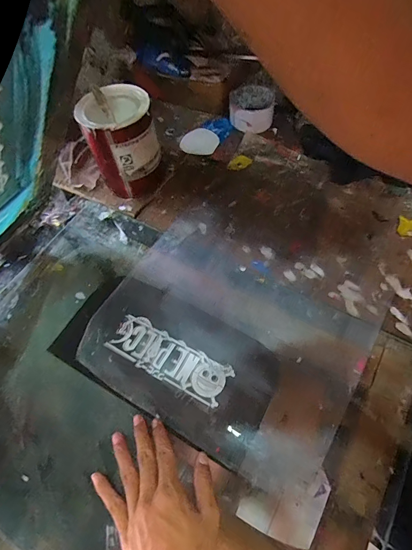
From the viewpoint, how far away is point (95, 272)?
516 mm

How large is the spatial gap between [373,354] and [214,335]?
20.1 cm

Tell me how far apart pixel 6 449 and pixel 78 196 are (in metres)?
0.402

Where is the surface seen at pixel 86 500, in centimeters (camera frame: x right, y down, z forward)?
(-12.6, 23.9, 35.9)

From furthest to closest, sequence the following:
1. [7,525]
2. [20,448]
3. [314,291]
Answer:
1. [314,291]
2. [20,448]
3. [7,525]

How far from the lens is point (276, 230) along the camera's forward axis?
531 millimetres

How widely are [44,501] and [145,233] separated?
0.367m

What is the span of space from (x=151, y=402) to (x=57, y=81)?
57.4cm

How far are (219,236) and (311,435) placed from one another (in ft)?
0.995

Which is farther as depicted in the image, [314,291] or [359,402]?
[314,291]

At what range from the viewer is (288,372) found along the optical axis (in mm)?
419

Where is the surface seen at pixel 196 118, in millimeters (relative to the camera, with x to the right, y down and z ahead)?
(-19, -317, 687)

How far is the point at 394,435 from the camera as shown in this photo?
15.03 inches

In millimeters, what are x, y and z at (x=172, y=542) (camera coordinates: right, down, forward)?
(-30, 236, 300)

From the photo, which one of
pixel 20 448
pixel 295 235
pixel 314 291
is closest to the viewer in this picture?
pixel 20 448

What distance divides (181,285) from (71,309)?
0.160 meters

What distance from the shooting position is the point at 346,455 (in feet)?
1.212

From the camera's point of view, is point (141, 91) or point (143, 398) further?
point (141, 91)

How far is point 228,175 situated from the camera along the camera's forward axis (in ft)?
1.977

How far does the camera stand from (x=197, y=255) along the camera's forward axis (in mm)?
520

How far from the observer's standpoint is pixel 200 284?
0.494 metres

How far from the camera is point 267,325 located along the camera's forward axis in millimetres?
450

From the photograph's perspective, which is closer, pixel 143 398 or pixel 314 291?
pixel 143 398
